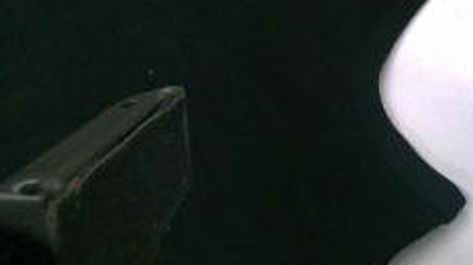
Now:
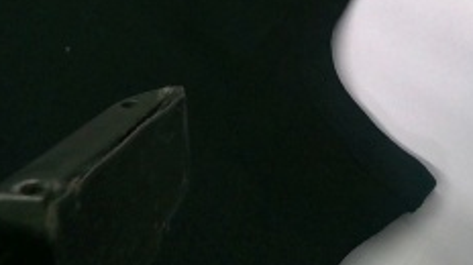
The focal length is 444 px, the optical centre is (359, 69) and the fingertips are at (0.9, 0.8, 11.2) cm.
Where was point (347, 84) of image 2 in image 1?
[391, 117]
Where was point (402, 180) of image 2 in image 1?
[437, 197]
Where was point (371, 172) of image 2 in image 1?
[412, 189]
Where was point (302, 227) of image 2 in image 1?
[356, 230]
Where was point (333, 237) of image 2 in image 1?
[382, 240]
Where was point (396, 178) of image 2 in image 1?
[432, 195]
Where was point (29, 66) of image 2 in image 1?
[118, 85]
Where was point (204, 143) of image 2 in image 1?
[272, 159]
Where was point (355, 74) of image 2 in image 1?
[397, 110]
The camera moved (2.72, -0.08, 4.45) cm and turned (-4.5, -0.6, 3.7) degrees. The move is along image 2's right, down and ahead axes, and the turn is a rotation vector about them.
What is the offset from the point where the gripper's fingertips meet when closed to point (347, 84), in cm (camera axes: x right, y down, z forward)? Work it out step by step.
In image 1: (391, 117)
Lens distortion: small
Without the rotation = (391, 117) rotated by (4.5, 0.6, -3.7) degrees = (397, 80)
Parallax in x = 397 − 347 = 50 px
Pixels from centre = 397 − 359 = 38 px
Depth = (focal length × move right − pixels from centre × move ahead) / parallax = (444 × 2.72 − 38 × 4.45) / 50 = (1207.68 − 169.1) / 50 = 1038.58 / 50 = 20.8 cm
Right of the camera = (x − centre x) × depth / focal length = (347 − 359) × 20.8 / 444 = -0.6 cm
Down from the camera = (y − centre y) × depth / focal length = (84 − 69) × 20.8 / 444 = 0.7 cm
From the fingertips = (right, down, depth) − fingertips = (-0.6, 0.7, 20.8) − (0.9, 0.8, 11.2) = (-1.5, -0.1, 9.6) cm
Between the fingers? no
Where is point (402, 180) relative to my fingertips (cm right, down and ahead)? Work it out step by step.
In image 1: (437, 197)
Lens distortion: small
Without the rotation = (437, 197) rotated by (4.5, 0.6, -3.7) degrees = (447, 155)
Parallax in x = 447 − 402 = 45 px
Pixels from centre = 447 − 359 = 88 px
Depth = (focal length × move right − pixels from centre × move ahead) / parallax = (444 × 2.72 − 88 × 4.45) / 45 = (1207.68 − 391.6) / 45 = 816.08 / 45 = 18.1 cm
Right of the camera = (x − centre x) × depth / focal length = (402 − 359) × 18.1 / 444 = 1.8 cm
Down from the camera = (y − centre y) × depth / focal length = (180 − 69) × 18.1 / 444 = 4.5 cm
From the fingertips = (right, down, depth) − fingertips = (1.8, 4.5, 18.1) − (0.9, 0.8, 11.2) = (0.9, 3.7, 6.9) cm
Between the fingers? no
